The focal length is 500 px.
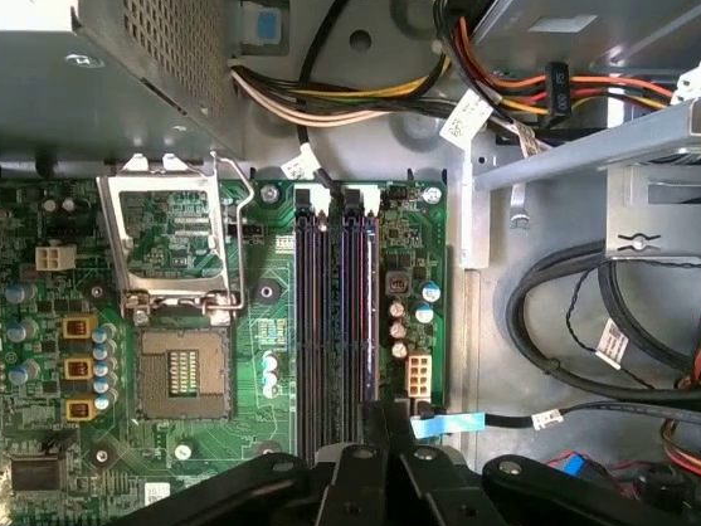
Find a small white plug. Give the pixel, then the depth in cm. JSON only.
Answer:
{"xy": [420, 378], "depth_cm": 21.9}

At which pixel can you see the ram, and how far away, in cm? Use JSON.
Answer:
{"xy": [368, 297], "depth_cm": 21.3}

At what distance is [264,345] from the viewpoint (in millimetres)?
224

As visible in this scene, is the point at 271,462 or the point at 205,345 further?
the point at 205,345

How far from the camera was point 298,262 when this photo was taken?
216 millimetres

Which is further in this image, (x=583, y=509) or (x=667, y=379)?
(x=667, y=379)

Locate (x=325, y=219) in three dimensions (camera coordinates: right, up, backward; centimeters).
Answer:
(-1.1, 1.8, -21.0)

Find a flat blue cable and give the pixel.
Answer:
[448, 423]

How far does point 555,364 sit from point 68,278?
223 mm

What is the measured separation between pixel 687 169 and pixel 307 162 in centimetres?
14.9

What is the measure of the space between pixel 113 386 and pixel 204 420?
0.04 meters

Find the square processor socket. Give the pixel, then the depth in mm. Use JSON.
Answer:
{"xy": [179, 378], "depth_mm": 222}

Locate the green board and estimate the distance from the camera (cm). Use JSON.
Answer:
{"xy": [22, 335], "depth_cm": 20.8}

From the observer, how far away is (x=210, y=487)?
9.6 cm

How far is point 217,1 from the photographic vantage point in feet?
0.57

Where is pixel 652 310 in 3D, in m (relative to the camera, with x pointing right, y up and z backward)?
(0.148, -0.023, -0.242)

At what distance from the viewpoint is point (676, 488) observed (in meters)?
0.22

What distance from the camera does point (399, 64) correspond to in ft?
0.74

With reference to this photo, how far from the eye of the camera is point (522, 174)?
0.560 feet

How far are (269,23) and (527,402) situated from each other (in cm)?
21.7

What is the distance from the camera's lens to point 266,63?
0.732ft

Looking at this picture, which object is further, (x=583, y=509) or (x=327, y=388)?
(x=327, y=388)

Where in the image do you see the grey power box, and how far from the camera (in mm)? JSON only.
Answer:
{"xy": [22, 69], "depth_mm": 95}
